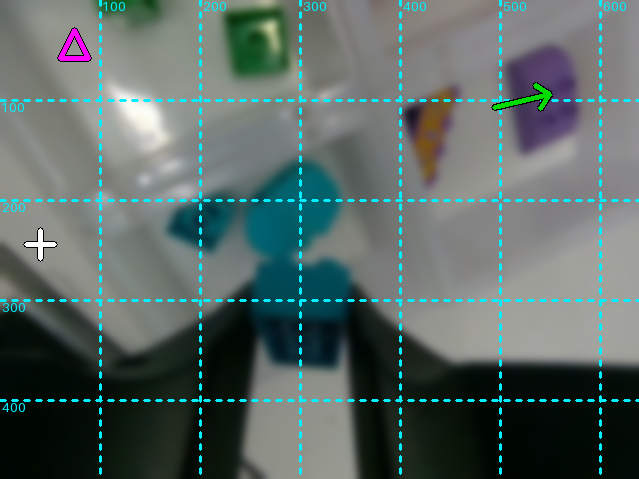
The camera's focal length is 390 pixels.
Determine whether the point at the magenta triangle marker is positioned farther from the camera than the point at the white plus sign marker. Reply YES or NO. NO
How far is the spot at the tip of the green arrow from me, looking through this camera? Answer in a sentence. The estimated depth of the spot at the tip of the green arrow from the camera is 0.241 meters.
